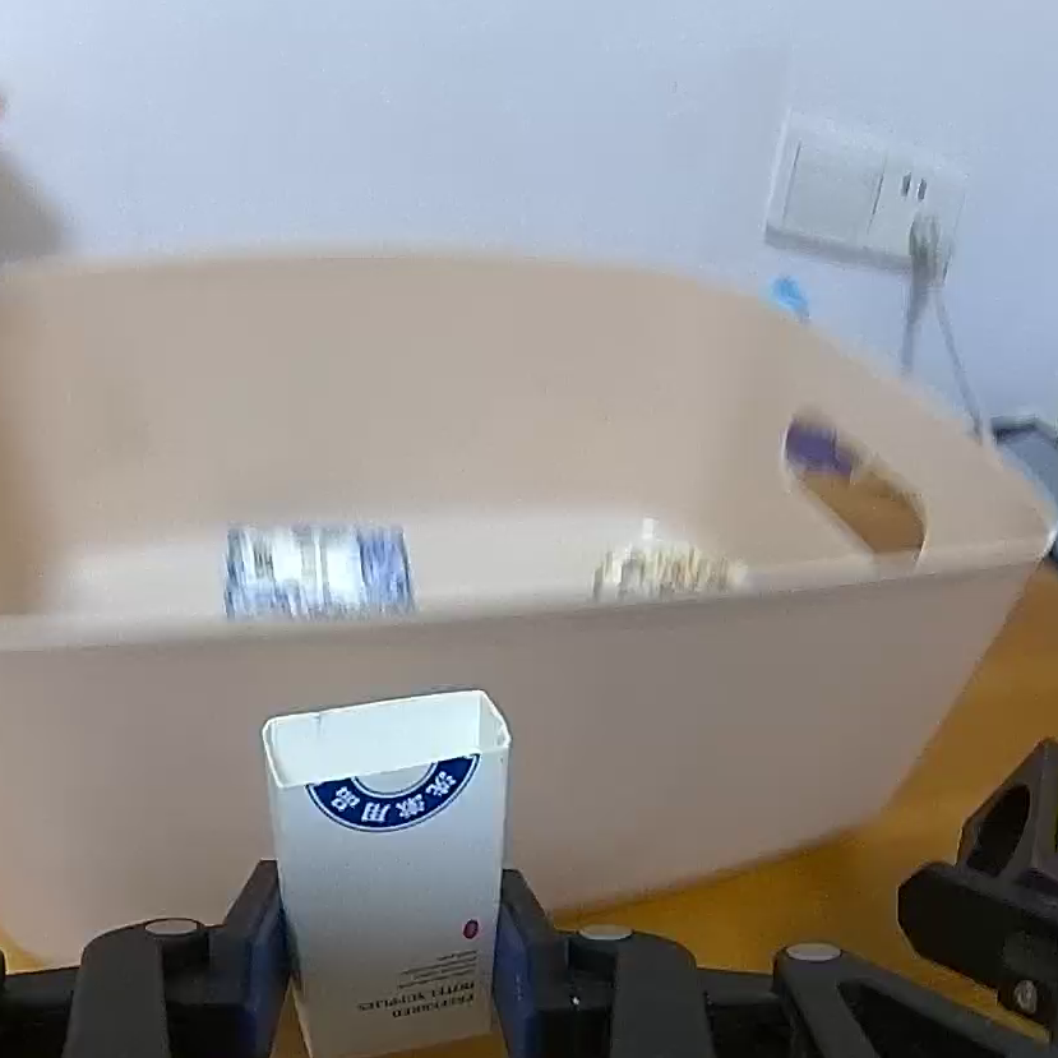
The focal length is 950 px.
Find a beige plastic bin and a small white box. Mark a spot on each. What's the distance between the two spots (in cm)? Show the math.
Beige plastic bin: at (514, 411), depth ≈ 35.6 cm
Small white box: at (387, 797), depth ≈ 11.5 cm
Offset across the image ≈ 12.2 cm
Depth offset = 35.6 - 11.5 = 24.1 cm
Total distance = √(offset across the image² + depth offset²) = √(12.2² + 24.1²) = 27.0 cm
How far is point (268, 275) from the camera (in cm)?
30.0
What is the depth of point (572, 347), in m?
0.346
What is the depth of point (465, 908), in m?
0.127
